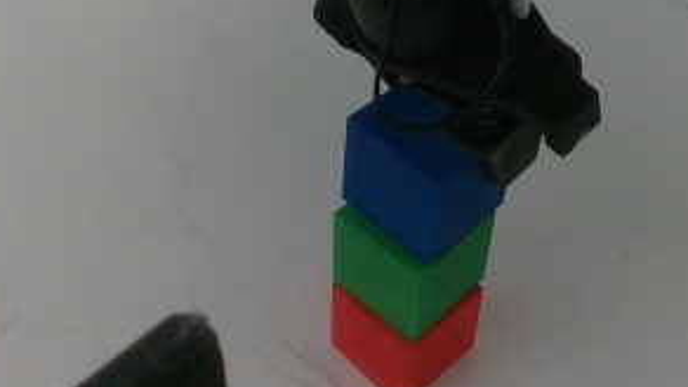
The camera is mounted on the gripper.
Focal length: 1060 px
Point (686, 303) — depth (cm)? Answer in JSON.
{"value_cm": 57}
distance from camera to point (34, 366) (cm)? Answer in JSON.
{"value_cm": 54}
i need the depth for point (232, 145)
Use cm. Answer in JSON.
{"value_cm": 63}
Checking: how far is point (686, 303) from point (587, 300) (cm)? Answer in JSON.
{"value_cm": 6}
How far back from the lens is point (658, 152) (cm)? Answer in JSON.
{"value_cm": 64}
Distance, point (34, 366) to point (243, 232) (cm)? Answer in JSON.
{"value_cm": 12}
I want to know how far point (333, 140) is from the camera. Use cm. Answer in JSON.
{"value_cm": 64}
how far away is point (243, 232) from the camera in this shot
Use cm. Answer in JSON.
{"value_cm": 59}
